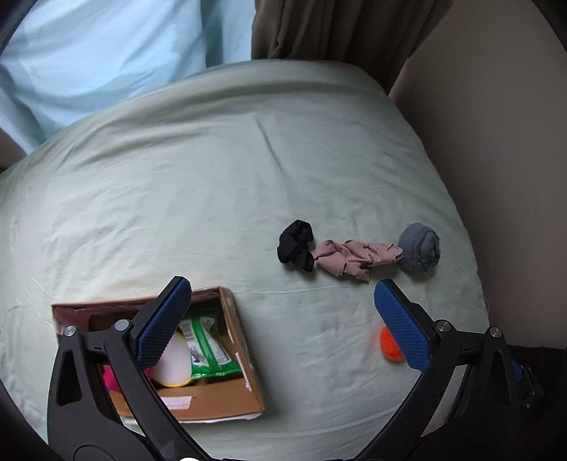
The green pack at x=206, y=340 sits 26.2 centimeters from the camera.
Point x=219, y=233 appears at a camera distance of 37.3 centimeters.
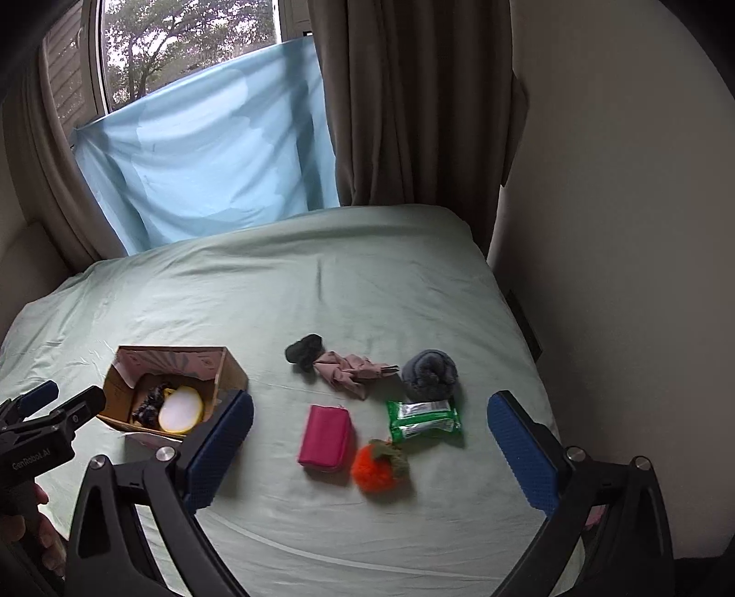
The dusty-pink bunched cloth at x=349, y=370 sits 45.8 centimeters from the camera.
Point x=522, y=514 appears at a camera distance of 29.4 centimeters.
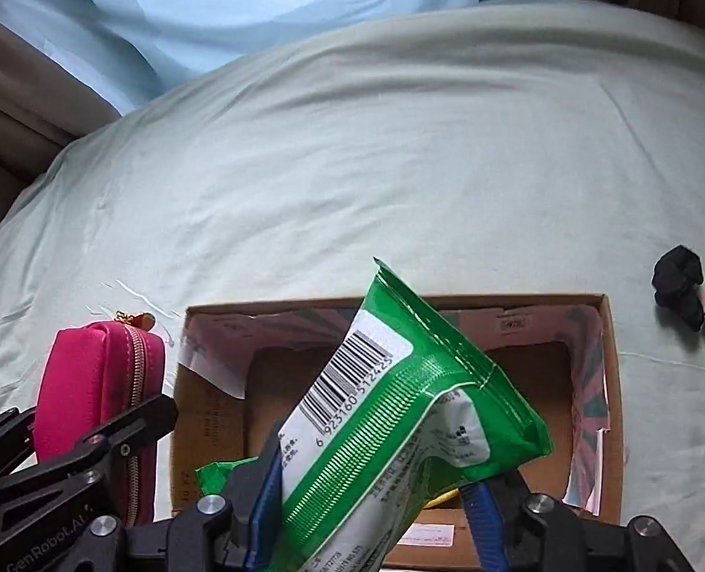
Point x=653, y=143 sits 30.6 centimeters from the camera.
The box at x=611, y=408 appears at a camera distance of 17.1 centimeters.
